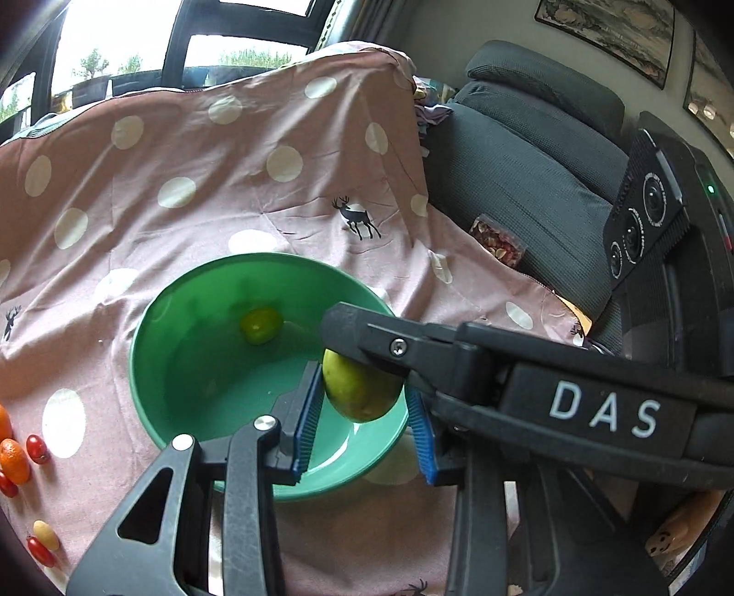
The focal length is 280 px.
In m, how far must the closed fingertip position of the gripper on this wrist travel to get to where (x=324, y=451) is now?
0.119

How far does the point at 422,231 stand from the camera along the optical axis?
0.552 metres

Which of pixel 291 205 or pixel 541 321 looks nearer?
pixel 291 205

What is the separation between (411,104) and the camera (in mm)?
512

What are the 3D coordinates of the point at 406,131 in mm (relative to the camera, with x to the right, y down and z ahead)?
(83, -365, 529)

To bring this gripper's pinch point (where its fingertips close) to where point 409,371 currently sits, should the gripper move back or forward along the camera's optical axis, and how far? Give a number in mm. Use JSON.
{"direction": "back", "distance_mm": 56}

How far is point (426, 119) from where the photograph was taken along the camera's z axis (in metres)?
0.639

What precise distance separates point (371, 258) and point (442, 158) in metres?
0.387

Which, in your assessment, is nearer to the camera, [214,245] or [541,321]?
[214,245]

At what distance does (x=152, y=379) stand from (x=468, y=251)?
0.567 metres

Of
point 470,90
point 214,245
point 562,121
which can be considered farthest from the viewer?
point 470,90

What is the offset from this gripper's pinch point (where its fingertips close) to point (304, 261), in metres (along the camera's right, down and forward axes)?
(-0.058, -0.071, 0.124)

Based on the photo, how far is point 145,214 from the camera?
0.316 meters

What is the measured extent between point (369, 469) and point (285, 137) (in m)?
0.523

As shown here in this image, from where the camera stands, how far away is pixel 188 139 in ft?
1.211

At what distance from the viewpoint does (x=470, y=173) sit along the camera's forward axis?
596 millimetres

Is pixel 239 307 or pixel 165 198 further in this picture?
pixel 165 198

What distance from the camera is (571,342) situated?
1.503 ft

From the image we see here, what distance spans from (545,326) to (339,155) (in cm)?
52.3

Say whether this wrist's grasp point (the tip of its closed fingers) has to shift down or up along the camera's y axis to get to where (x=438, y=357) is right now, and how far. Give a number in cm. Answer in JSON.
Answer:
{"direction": "up", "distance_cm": 2.1}

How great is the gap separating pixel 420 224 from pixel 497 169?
0.264 meters

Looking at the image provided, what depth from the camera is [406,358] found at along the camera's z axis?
0.241 ft

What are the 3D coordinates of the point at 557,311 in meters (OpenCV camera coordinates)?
(0.394, 0.023, 0.492)

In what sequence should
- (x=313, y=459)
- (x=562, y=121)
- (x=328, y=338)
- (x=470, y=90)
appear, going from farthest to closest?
(x=470, y=90) → (x=562, y=121) → (x=313, y=459) → (x=328, y=338)

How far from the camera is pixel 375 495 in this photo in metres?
0.186

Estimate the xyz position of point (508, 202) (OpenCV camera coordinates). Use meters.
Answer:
(0.321, -0.223, 0.560)

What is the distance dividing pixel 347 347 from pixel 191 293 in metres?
0.184
